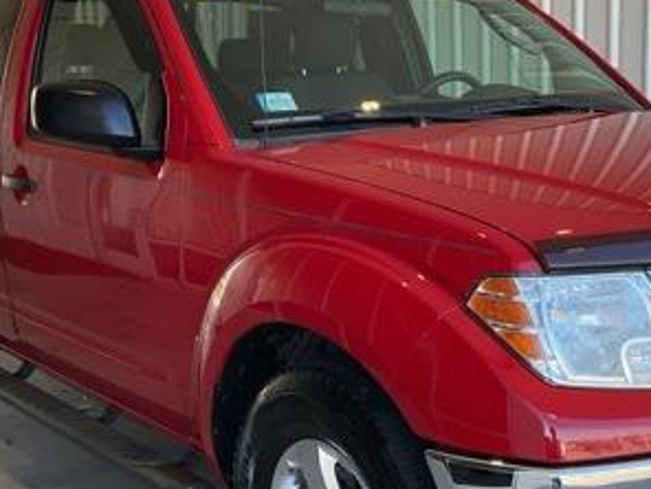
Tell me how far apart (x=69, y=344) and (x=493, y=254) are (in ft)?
6.42

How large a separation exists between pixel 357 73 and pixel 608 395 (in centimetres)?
159

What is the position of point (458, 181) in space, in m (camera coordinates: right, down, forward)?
(0.29, -0.14, 2.60)

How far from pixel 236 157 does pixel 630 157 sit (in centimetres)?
95

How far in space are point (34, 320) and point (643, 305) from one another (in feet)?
7.75

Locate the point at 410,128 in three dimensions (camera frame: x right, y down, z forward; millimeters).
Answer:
(225, -305, 3203)

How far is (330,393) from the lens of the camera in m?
2.52

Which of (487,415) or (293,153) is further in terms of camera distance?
(293,153)

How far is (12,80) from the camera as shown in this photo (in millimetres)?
4052

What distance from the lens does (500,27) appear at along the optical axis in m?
3.98

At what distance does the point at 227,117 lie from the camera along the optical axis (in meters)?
3.11

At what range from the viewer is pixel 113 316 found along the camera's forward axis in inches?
137

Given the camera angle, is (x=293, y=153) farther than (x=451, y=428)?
Yes

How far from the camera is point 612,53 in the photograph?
281 inches

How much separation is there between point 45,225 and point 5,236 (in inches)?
14.2

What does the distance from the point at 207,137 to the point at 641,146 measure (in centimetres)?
108

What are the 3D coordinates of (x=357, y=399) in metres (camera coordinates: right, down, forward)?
(0.07, 0.32, 2.46)

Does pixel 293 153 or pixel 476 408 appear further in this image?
pixel 293 153

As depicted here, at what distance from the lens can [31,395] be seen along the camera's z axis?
410cm

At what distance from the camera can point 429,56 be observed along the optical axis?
376cm

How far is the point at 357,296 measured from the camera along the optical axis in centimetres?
243
